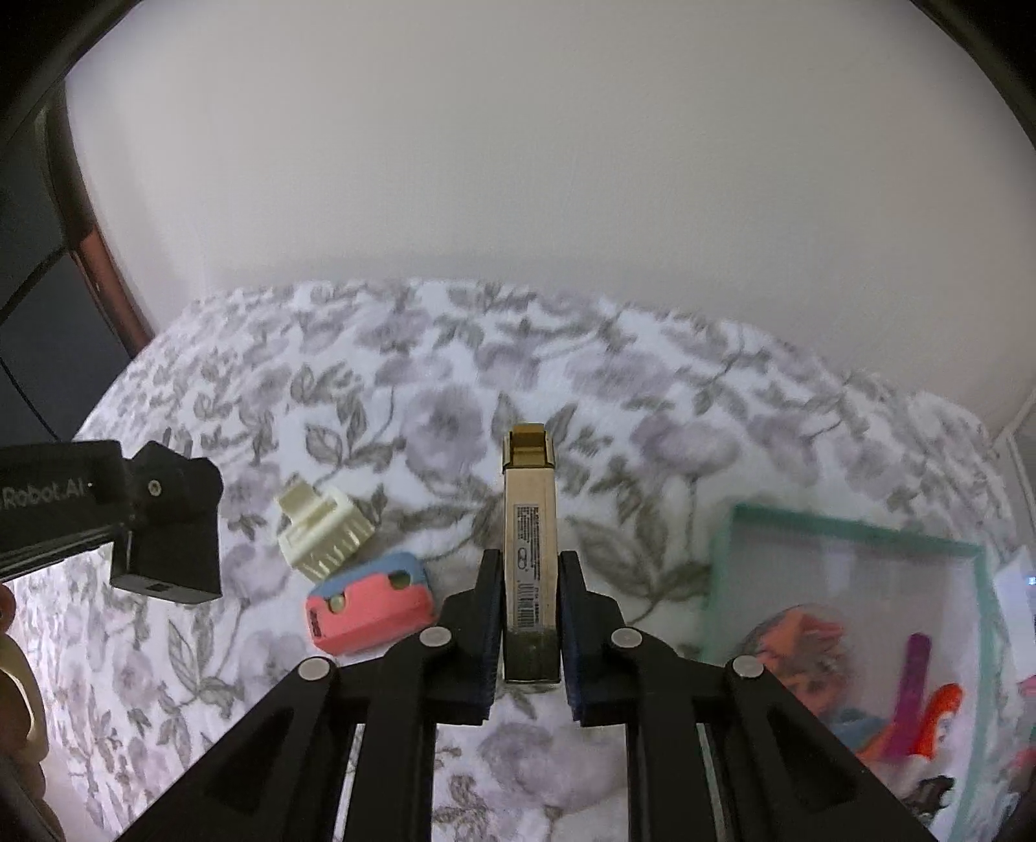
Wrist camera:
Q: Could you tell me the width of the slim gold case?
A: 0.015 metres
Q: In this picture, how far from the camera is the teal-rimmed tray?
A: 0.163 metres
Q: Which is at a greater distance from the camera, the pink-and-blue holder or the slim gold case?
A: the pink-and-blue holder
